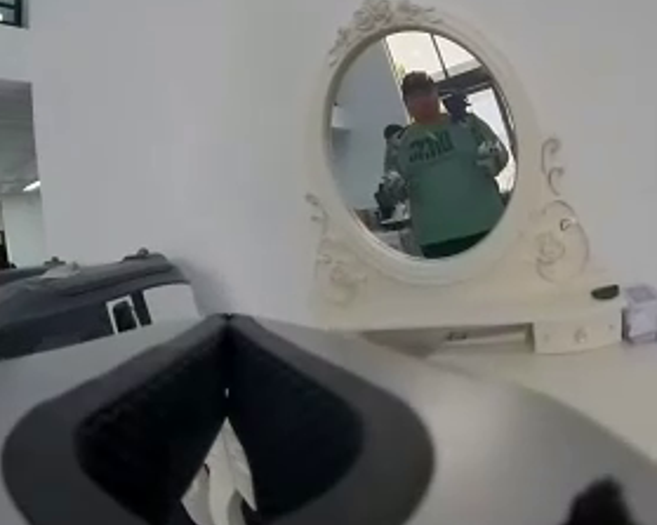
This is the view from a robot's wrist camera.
1. How far is pixel (352,309) away from pixel (342,241) in centimetres?
about 18.6cm
2. Depth estimate for pixel (342,241), please. Answer in centimetres.
about 98.1cm
3. Pixel (450,229) nearer to the lens than pixel (490,111)? (yes/no)
no
4. So how far away from us is pixel (29,48) in this picture in centimetres?
about 162.4cm
5. Find the depth of pixel (542,156). Answer in centimetres.
about 73.4cm
6. Distance of pixel (352,309) from the lens in centimetres?
about 101.4cm
7. what is distance between pixel (29,48) and pixel (542,156)
Answer in centimetres.
about 301.4cm
